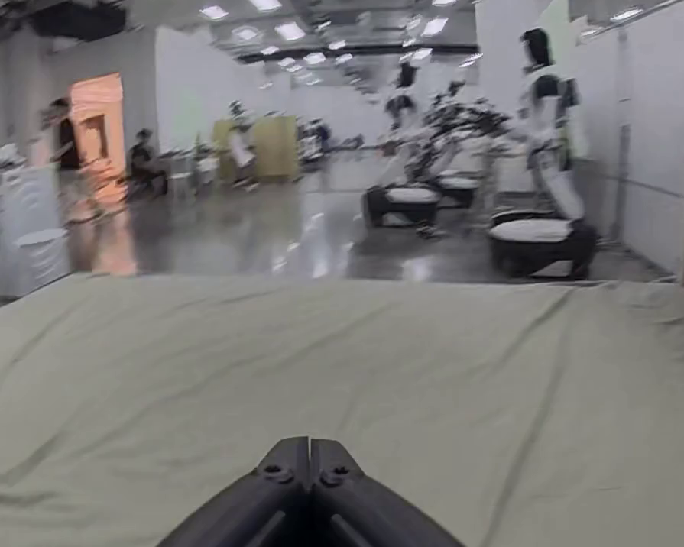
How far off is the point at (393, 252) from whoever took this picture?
344.9 cm
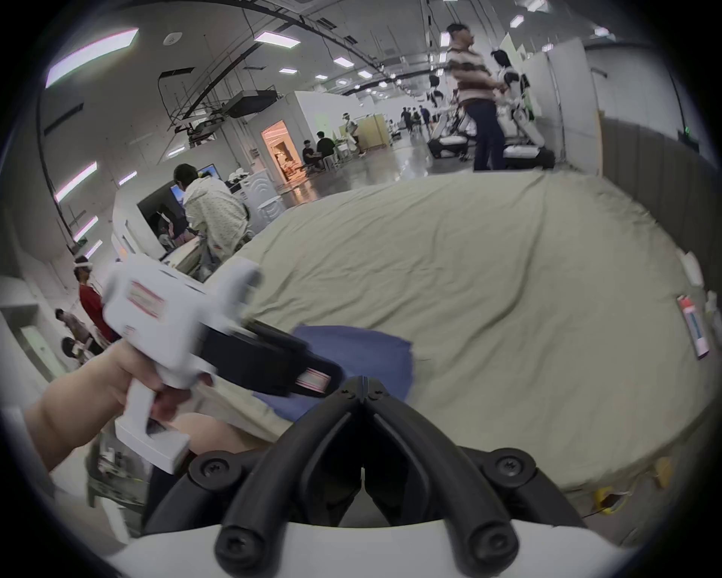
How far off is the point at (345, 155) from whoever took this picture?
633.1 cm
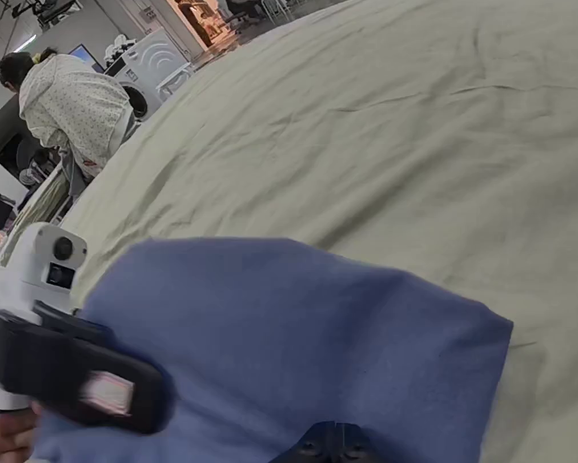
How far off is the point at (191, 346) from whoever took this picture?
13.7 cm
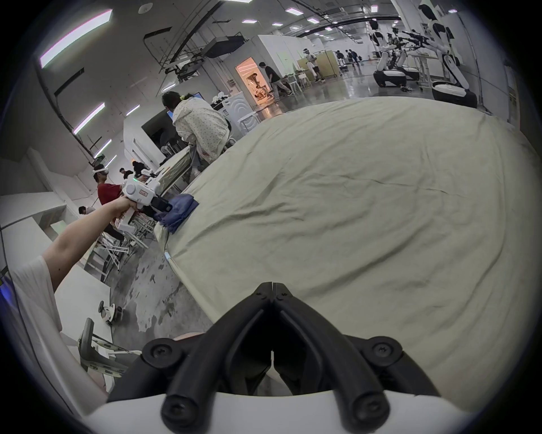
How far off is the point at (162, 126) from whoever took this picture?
496.9 cm
